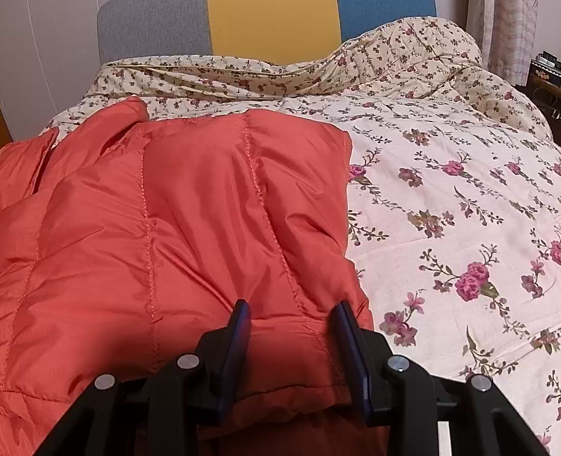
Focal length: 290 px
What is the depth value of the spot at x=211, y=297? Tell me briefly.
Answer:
Around 121 millimetres.
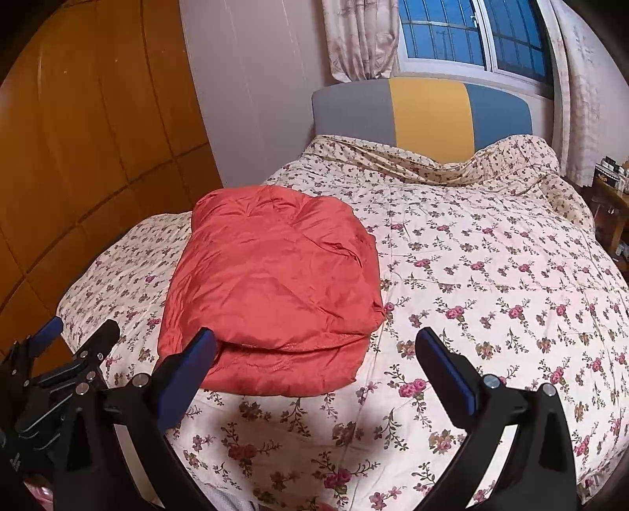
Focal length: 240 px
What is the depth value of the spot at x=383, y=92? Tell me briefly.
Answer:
Around 899 millimetres.
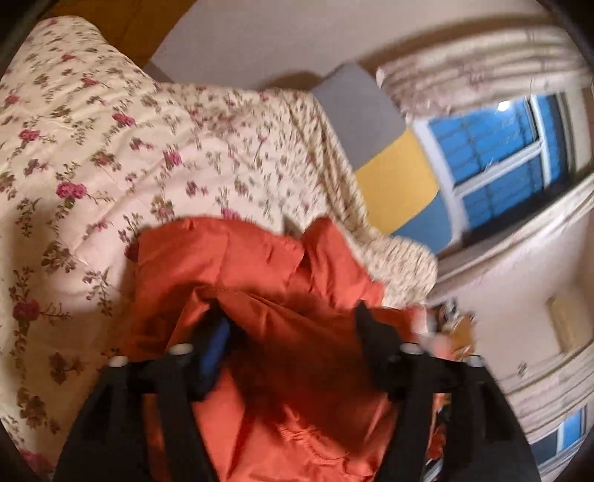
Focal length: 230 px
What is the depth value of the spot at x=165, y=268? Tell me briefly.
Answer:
Around 136 millimetres.
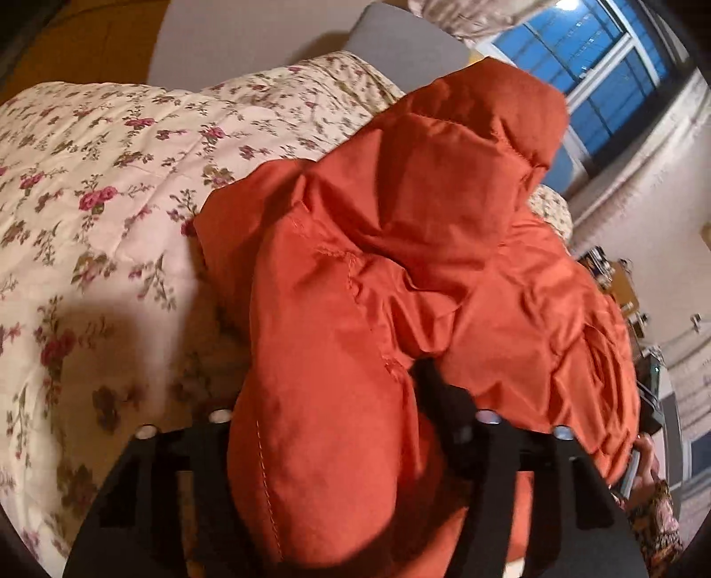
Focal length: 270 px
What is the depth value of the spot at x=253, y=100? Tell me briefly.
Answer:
Around 393 millimetres.
